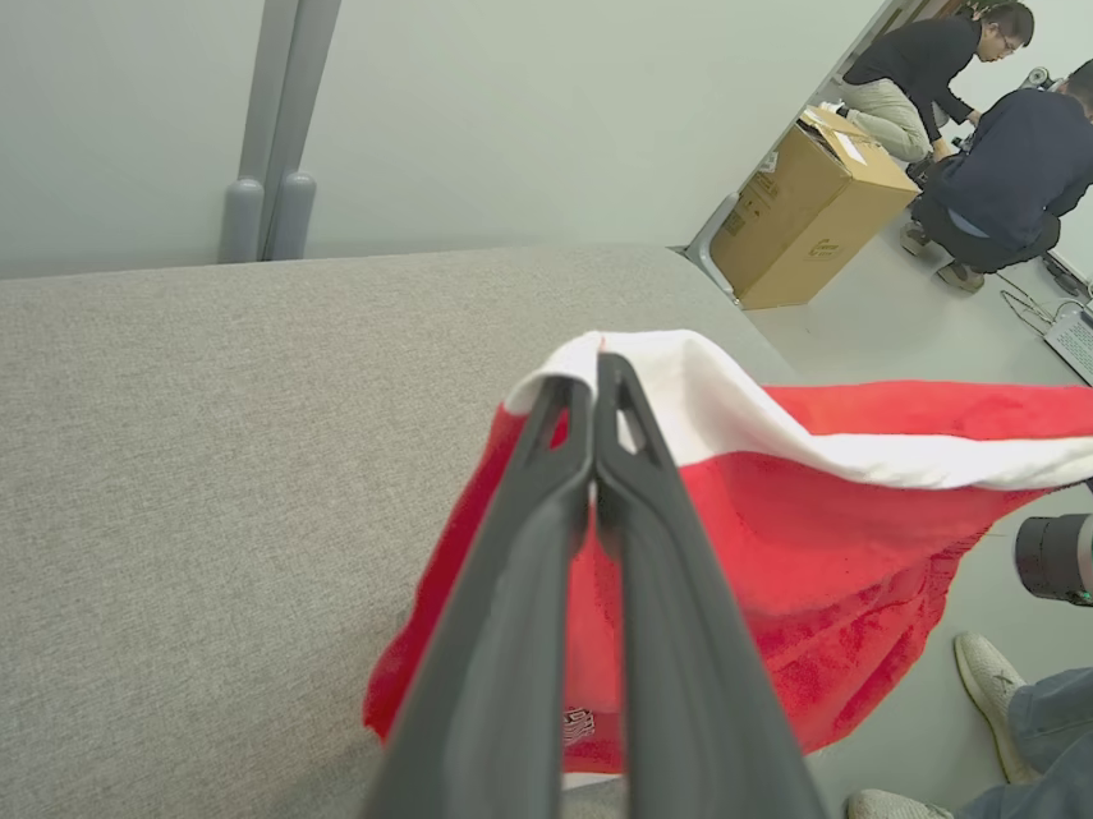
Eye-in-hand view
(1) For the cardboard box at <820, 203>, the stationary target, which direction must the garment at <1029, 165> be moved horizontally in the image?
Solution: Left
(2) Is the cardboard box at <820, 203> a place that the garment at <1029, 165> reaches by moving closer to the camera or farther from the camera?
Solution: Closer
(3) Given a 8.1 in finger opening, is the garment at <1029, 165> too wide? Return a boolean.
Solution: True
